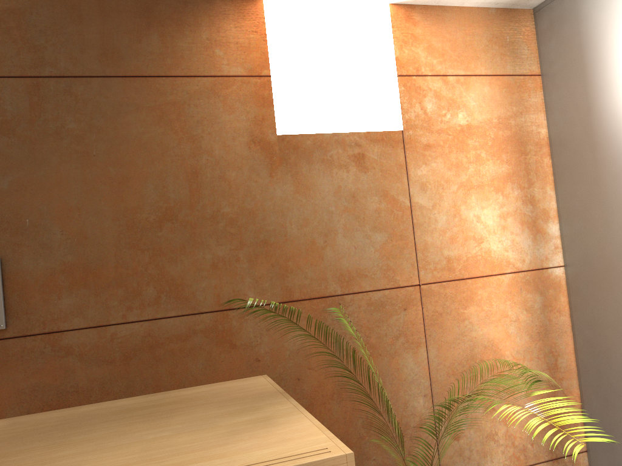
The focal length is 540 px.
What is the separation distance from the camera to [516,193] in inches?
104

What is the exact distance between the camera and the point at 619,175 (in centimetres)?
233

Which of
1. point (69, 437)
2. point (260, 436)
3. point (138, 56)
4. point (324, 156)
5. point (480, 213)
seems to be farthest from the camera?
point (480, 213)

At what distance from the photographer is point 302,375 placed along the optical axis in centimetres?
227

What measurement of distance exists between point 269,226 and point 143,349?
70cm

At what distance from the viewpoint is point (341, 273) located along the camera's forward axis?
92.5 inches

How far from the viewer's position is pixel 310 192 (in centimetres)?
234

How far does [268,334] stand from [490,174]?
1314mm

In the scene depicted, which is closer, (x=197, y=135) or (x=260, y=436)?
(x=260, y=436)

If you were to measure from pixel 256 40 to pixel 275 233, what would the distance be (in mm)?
834

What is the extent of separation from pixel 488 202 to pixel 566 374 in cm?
94

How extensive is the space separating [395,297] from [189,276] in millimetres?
907

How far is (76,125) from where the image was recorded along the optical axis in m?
2.08

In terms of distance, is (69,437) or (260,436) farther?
(69,437)

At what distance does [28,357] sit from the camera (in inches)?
78.0

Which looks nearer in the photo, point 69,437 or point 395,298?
point 69,437

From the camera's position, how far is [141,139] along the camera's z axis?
2149 mm

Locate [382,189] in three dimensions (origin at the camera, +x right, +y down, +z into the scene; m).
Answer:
(0.33, -0.20, 2.44)

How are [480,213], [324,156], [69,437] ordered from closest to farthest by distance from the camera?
[69,437] < [324,156] < [480,213]

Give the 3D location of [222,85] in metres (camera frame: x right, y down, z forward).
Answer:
(-0.37, -0.62, 2.26)

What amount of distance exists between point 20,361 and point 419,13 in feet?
7.42

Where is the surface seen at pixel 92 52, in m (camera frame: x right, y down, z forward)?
(-0.86, -0.71, 2.12)

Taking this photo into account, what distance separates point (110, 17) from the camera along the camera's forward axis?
7.04 ft
